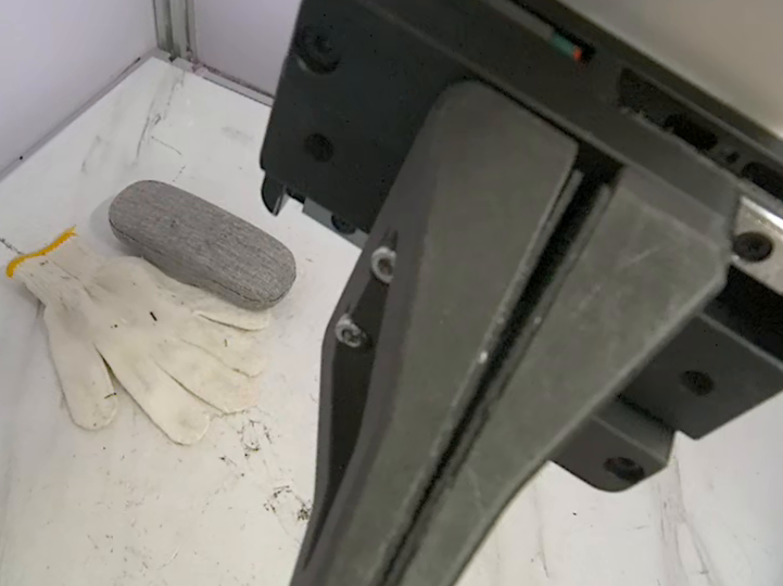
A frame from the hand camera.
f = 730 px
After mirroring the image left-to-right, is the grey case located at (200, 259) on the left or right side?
Right.
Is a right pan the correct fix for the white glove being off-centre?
No.
